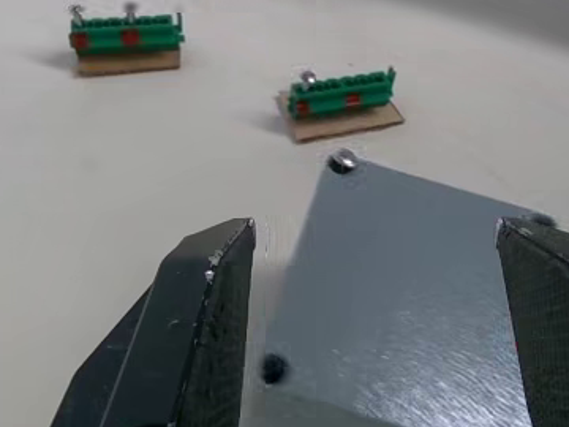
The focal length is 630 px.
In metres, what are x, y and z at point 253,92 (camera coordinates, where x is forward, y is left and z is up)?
(0.276, 0.013, 0.054)

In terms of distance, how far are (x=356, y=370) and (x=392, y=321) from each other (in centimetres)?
1.6

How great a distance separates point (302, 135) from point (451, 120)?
72mm

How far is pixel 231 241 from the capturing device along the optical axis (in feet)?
0.275

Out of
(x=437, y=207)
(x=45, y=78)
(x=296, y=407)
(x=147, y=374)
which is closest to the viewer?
(x=147, y=374)

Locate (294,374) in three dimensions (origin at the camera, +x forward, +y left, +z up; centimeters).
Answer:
(14.0, -0.2, -3.5)

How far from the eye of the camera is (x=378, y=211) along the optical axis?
170mm

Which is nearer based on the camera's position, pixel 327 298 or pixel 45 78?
pixel 327 298

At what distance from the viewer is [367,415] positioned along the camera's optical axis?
0.136m

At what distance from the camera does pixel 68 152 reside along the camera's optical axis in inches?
9.70

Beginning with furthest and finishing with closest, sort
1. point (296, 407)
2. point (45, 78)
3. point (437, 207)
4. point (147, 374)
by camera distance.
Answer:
1. point (45, 78)
2. point (437, 207)
3. point (296, 407)
4. point (147, 374)

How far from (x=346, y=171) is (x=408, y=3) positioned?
0.189 metres

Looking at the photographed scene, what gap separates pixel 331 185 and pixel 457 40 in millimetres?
180

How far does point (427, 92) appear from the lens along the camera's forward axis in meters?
0.287

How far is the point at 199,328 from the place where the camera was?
0.221 feet

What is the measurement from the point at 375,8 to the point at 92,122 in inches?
6.23

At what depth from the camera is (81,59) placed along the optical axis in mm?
268

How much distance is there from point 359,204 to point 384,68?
143 millimetres

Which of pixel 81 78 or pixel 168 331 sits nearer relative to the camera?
pixel 168 331

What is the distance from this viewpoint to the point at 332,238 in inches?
6.44

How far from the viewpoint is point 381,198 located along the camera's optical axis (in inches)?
6.77

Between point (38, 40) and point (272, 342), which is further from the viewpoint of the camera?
point (38, 40)

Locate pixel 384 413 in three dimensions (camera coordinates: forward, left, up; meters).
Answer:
(0.136, -0.022, -0.043)
